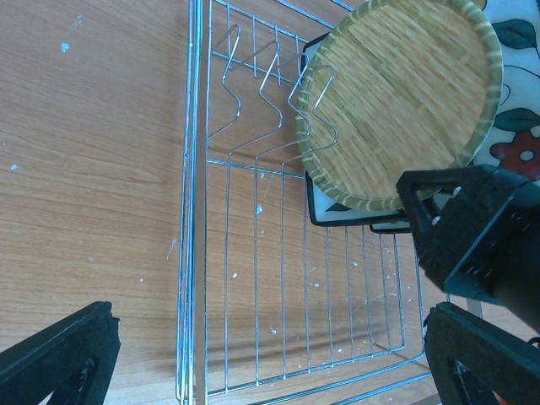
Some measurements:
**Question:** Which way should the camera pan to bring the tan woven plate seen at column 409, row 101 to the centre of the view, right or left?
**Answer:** right

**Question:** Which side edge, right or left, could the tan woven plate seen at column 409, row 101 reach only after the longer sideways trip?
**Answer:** left

